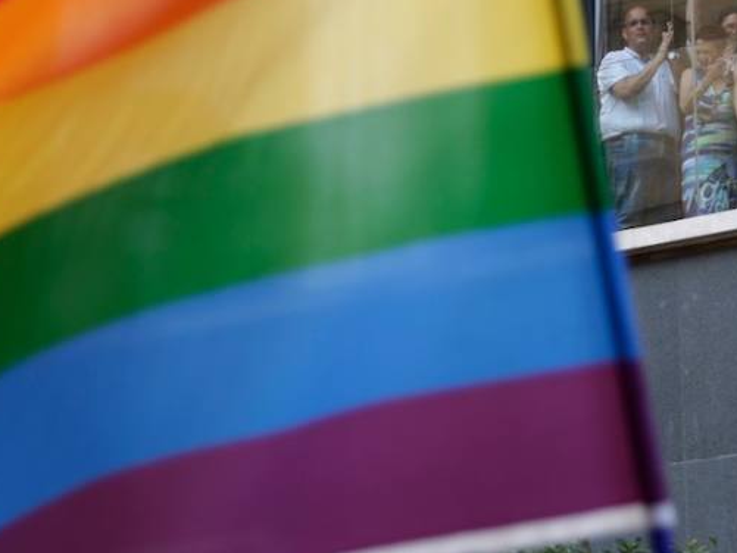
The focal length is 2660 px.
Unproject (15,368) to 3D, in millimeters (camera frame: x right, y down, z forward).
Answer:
(-676, 175, 5193)

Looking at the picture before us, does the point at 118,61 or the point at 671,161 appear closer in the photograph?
the point at 118,61

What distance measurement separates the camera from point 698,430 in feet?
47.7

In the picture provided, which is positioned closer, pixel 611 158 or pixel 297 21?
pixel 297 21

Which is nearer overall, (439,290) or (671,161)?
(439,290)

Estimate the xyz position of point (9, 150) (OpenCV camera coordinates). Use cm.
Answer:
(-70, -25, 529)

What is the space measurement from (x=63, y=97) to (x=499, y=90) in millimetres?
872

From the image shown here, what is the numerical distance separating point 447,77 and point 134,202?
2.17 ft

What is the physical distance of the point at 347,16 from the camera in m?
5.15

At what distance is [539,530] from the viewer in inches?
185

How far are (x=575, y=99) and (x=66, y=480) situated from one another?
1187mm

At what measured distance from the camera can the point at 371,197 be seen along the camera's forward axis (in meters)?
5.07

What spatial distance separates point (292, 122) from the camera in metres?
5.16

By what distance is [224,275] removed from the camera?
5.14 meters

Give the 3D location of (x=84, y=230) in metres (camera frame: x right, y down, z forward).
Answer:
(-0.55, -0.09, 5.19)

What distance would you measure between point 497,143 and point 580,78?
0.22 metres

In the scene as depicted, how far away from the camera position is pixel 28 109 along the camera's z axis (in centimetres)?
528

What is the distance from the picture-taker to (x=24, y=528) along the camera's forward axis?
5.05m

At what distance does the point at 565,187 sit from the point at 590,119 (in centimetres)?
14

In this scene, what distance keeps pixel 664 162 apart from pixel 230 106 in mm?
10214

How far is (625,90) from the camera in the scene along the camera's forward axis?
15.7 m
